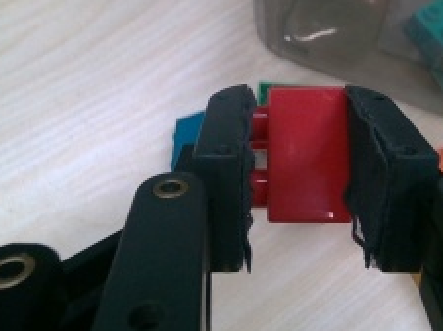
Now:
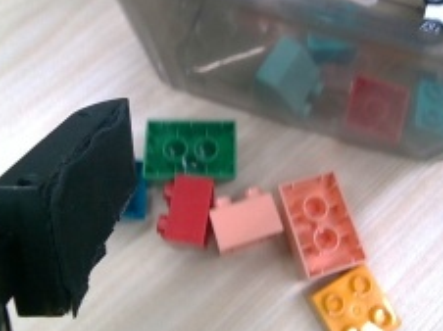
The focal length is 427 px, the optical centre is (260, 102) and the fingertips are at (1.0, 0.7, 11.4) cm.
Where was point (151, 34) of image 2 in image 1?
out of view
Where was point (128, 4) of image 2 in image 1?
out of view
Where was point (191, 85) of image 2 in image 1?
[294, 54]
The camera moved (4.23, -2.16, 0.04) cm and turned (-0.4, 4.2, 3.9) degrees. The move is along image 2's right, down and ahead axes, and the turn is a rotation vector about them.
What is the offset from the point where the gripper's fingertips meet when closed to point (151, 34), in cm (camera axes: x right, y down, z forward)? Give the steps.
Same point in image 1: out of view, so can't triangulate
Estimated depth ≈ 19.8 cm
Right of the camera = (x - centre x) · depth / focal length = (151 - 260) · 19.8 / 427 = -5.1 cm
Down from the camera = (y - centre y) · depth / focal length = (34 - 102) · 19.8 / 427 = -3.2 cm
From the fingertips = (right, down, depth) - fingertips = (-5.1, -3.2, 19.8) - (1.0, 0.7, 11.4) = (-6.1, -3.9, 8.4) cm
Would closing now pinch that exact spot? no
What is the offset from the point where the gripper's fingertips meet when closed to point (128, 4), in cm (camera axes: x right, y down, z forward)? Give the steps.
Same point in image 1: out of view, so can't triangulate
Estimated depth ≈ 17.9 cm
Right of the camera = (x - centre x) · depth / focal length = (128 - 260) · 17.9 / 427 = -5.5 cm
Down from the camera = (y - centre y) · depth / focal length = (4 - 102) · 17.9 / 427 = -4.1 cm
From the fingertips = (right, down, depth) - fingertips = (-5.5, -4.1, 17.9) - (1.0, 0.7, 11.4) = (-6.5, -4.8, 6.5) cm
Would closing now pinch that exact spot? no
